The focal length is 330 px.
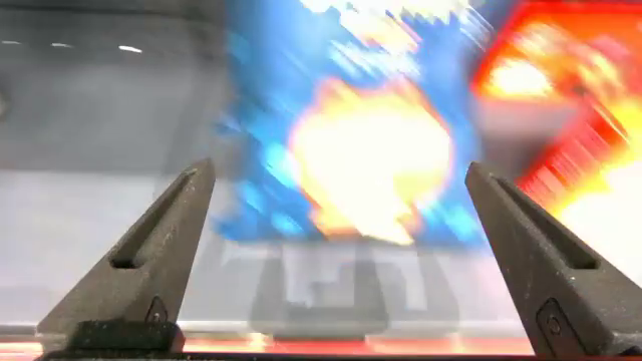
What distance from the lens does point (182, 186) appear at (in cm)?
10.1

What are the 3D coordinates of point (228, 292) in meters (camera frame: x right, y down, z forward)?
(-0.063, 0.078, 0.229)

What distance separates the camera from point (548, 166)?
0.26 m

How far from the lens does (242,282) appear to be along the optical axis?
0.23 meters

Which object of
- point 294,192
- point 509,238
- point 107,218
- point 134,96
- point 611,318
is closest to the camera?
point 611,318

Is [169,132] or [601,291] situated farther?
[169,132]

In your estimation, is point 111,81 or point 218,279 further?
point 111,81

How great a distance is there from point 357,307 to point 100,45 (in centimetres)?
38.6

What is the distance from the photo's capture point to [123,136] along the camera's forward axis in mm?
316

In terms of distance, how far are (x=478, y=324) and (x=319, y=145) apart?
167 millimetres

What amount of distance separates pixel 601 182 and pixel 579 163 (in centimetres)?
1.8

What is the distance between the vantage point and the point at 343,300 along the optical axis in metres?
0.23

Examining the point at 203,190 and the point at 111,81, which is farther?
the point at 111,81

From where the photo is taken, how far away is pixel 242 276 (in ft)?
0.78

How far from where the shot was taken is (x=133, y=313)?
0.07 metres

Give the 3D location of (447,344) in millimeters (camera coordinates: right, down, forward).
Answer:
(86, 109, 216)

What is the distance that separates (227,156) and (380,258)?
16.6 cm

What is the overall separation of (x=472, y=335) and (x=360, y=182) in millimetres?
133

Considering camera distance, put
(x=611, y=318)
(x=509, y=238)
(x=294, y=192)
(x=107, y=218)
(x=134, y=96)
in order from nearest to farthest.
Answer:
1. (x=611, y=318)
2. (x=509, y=238)
3. (x=294, y=192)
4. (x=107, y=218)
5. (x=134, y=96)

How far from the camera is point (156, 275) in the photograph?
0.08 m

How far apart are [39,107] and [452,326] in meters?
0.43

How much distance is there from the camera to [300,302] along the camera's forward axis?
228 millimetres

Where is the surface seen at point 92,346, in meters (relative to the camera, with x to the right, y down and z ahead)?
(-0.040, 0.029, 0.058)
